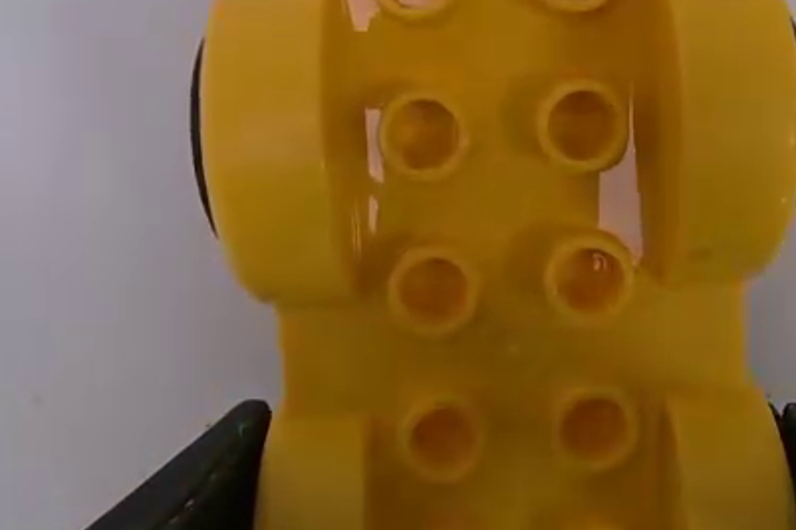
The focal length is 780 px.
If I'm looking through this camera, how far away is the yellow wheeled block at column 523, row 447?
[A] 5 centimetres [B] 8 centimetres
B
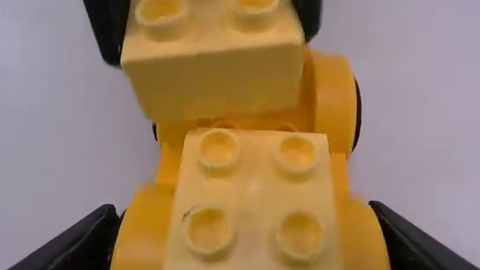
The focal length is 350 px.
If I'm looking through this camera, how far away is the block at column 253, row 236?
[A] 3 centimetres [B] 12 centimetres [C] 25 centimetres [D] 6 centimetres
D
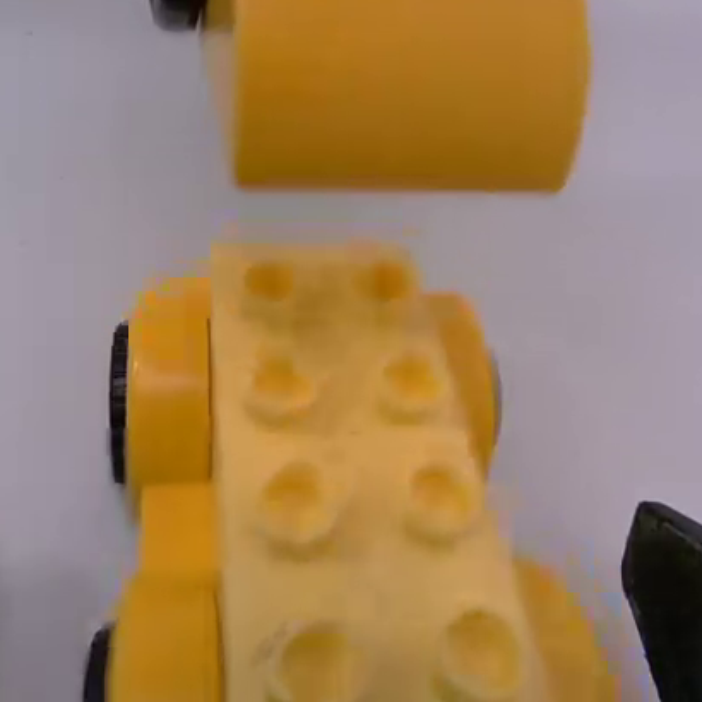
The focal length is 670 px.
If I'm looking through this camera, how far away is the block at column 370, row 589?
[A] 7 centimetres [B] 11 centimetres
A
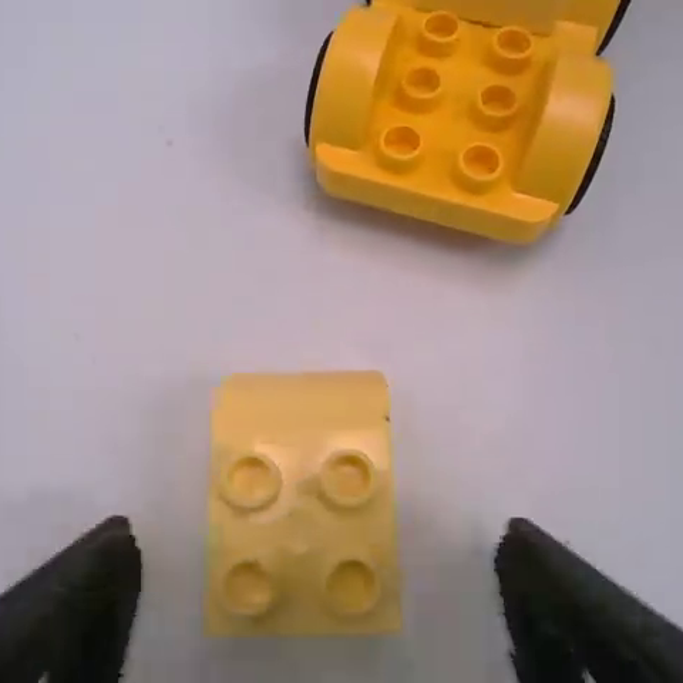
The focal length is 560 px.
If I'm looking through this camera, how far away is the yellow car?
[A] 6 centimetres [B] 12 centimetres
B
